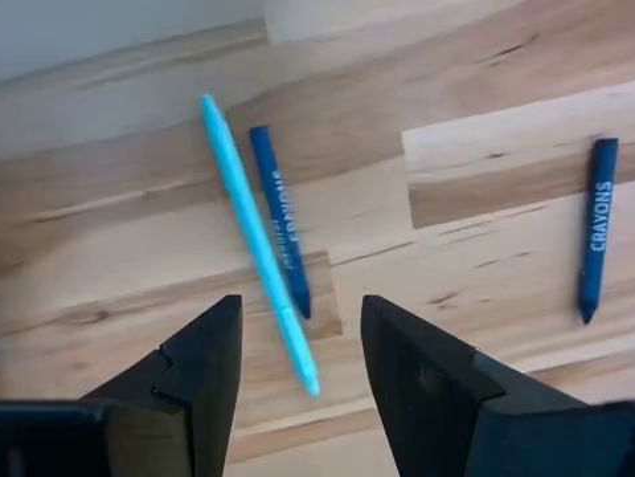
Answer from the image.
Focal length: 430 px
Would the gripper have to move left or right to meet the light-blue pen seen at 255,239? Left
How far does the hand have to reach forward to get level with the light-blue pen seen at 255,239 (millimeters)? Approx. 82 mm
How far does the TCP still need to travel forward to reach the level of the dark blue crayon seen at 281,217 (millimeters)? Approx. 84 mm
